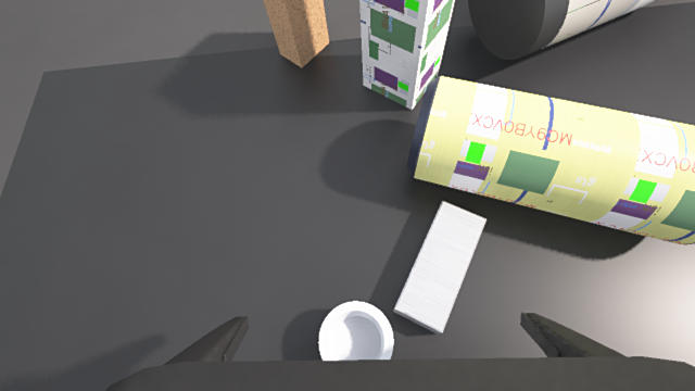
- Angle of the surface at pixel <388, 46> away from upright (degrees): 0
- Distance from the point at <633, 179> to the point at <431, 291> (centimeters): 9.6
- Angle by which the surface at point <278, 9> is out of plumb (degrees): 0
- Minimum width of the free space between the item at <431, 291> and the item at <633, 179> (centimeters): 0.8
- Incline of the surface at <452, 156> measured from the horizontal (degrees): 56
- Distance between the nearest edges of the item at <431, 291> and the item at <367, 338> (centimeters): 0.6
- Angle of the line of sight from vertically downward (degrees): 24
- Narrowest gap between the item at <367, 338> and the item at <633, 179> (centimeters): 6.7
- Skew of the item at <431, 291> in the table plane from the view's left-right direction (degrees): 63
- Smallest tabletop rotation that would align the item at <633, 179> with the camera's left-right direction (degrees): 18
